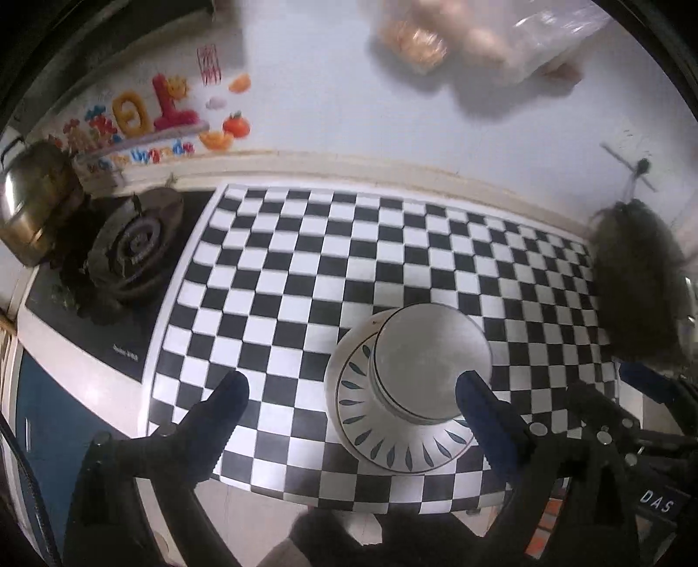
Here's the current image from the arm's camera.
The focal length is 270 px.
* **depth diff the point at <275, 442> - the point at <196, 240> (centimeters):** -11.4
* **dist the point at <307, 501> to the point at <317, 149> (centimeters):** 56.6
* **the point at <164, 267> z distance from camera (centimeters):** 36.6
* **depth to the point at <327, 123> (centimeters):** 39.5
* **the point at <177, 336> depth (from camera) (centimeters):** 32.9
